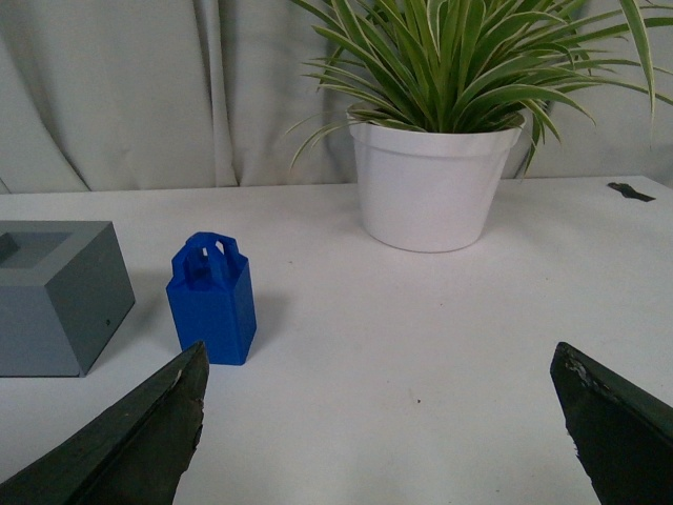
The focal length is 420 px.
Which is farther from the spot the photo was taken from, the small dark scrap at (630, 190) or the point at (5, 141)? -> the small dark scrap at (630, 190)
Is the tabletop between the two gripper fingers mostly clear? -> Yes, it's mostly clear.
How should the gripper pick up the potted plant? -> Grip the pot rather than the leaves, and keep it upright.
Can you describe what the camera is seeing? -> A white tabletop holds a few objects in front of a pale curtain, including a grey block with a recess in its top, a blue block-like piece with a loop on top and a leafy plant in a pot. A small dark scrap lies towards the back right. Two dark gripper fingers reach in from the bottom corners.
